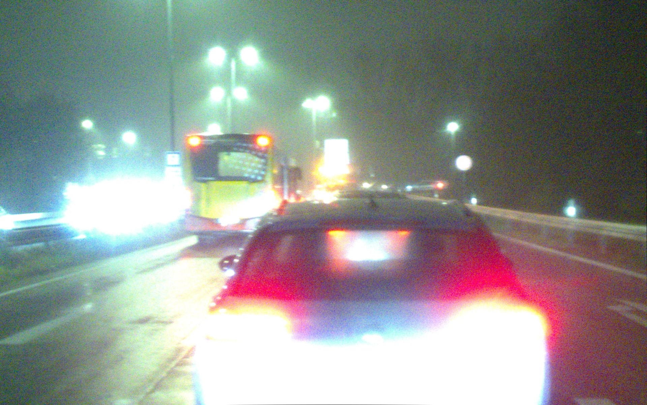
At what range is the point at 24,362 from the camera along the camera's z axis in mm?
10253

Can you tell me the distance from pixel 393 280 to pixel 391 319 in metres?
0.21

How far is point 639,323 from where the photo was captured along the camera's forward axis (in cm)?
1353

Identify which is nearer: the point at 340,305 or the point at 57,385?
the point at 340,305

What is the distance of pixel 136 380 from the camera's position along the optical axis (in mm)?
9361

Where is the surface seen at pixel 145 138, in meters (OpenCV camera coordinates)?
(-6.86, -2.32, 44.90)

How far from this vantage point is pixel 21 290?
57.8 feet

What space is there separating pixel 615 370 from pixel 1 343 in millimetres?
5933

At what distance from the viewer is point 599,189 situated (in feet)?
150

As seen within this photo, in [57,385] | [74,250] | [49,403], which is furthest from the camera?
[74,250]

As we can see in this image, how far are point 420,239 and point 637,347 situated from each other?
6720mm

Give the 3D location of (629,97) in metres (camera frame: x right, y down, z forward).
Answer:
(9.99, -3.24, 37.45)

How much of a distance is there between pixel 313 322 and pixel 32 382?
189 inches

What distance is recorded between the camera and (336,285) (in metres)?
5.07

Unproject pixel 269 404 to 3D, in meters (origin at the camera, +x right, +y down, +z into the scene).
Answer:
(-0.23, 0.90, 5.08)

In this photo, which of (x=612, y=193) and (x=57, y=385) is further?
(x=612, y=193)

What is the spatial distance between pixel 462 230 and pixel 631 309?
10.1 metres

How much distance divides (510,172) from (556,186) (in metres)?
18.1

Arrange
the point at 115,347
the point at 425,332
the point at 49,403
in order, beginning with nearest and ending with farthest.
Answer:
1. the point at 425,332
2. the point at 49,403
3. the point at 115,347

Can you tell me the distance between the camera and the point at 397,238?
5413 mm

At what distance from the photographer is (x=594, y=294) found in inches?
681

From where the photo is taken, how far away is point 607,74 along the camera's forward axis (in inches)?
1439

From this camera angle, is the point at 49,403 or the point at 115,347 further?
the point at 115,347
